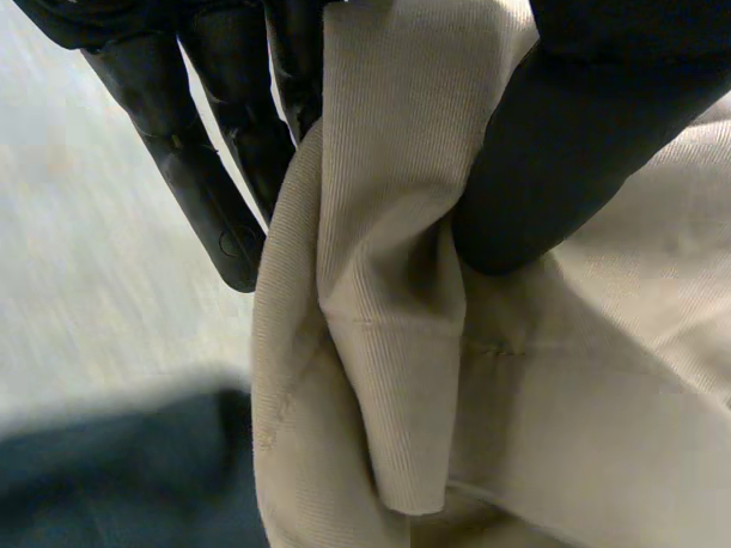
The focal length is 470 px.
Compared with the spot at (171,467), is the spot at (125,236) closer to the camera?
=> no
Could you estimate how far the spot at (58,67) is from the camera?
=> roughly 58.3 cm
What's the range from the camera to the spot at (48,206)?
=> roughly 58.0 cm
